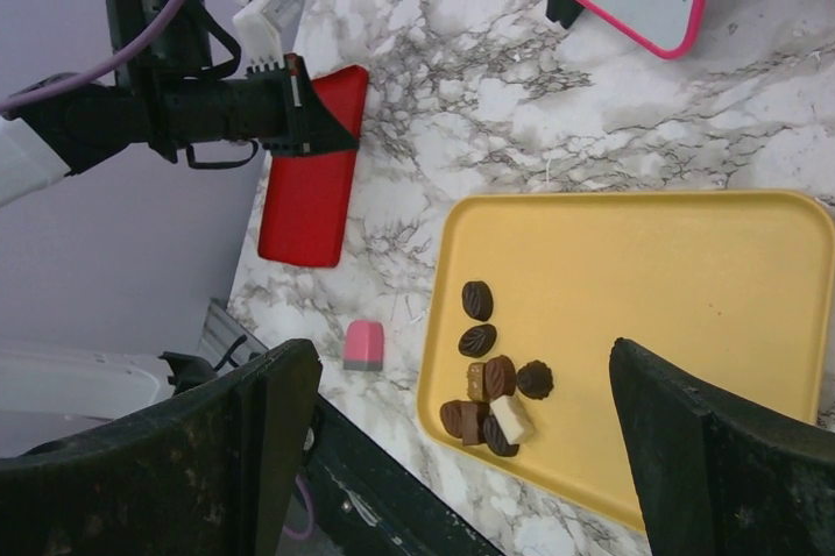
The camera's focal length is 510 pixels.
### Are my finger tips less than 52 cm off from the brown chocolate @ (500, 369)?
yep

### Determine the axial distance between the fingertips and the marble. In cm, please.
32.5 cm

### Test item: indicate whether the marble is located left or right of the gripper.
right

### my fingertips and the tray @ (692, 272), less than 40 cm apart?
yep

